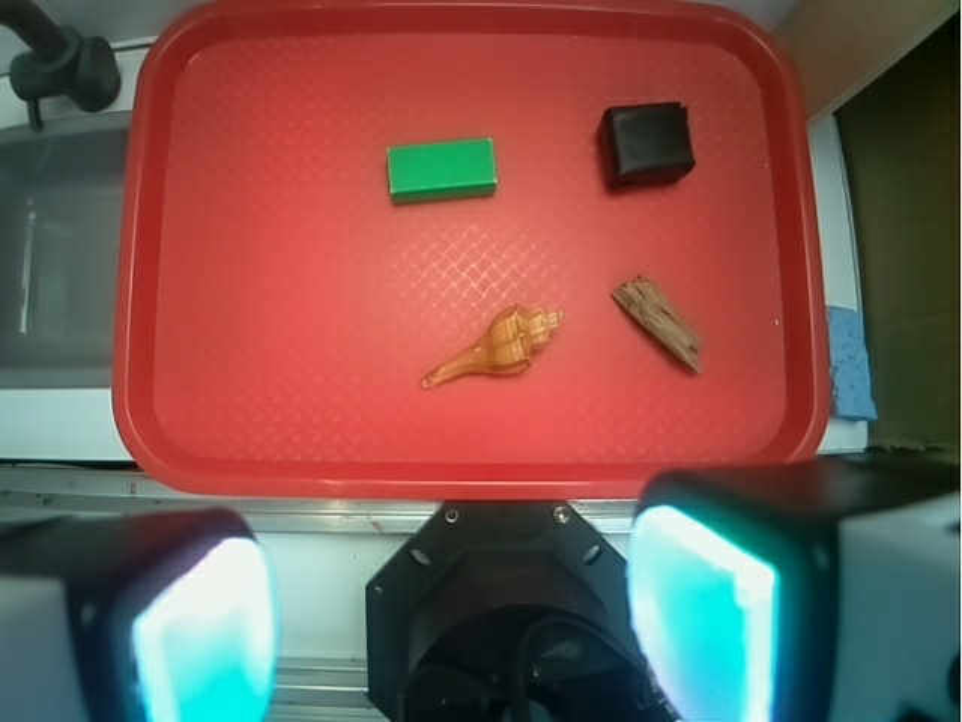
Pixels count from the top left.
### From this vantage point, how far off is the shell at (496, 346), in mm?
268 mm, roughly.

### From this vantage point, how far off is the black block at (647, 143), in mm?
273 mm, roughly.

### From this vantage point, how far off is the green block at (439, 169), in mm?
282 mm, roughly.

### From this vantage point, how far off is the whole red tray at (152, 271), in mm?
286 mm, roughly.

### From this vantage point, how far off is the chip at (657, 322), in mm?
276 mm, roughly.

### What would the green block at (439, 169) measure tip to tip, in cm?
Estimated 6.2 cm.

